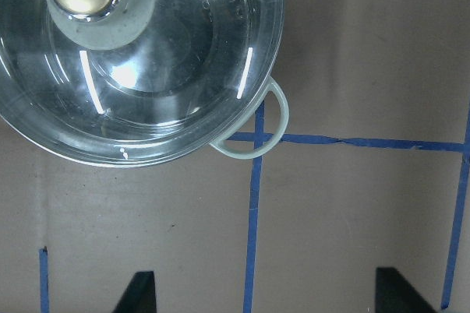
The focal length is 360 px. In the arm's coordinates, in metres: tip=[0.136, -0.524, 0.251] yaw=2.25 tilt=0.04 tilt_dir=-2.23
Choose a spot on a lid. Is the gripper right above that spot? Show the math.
Lid: pixel (122, 62)
Spot straight below the gripper: (249, 181)
Offset right in the picture ≈ -0.125 m
Offset up in the picture ≈ 0.132 m
Picture right, in the arm's axes = (cos(yaw), sin(yaw)) = (cos(2.25), sin(2.25)) = (-0.628, 0.778)
Picture up, in the arm's axes = (-sin(yaw), cos(yaw)) = (-0.778, -0.628)
Move = offset right * picture right + offset up * picture up = -0.125 * (-0.628, 0.778) + 0.132 * (-0.778, -0.628) = (-0.024, -0.180) m
Target = tip + move = (0.136, -0.524) + (-0.024, -0.180) = (0.112, -0.704) m
Length of the move = sqrt((-0.024)^2 + (-0.180)^2) = 0.182 m
Lined up (within 0.02 m)? 0.182 >= 0.02, so no
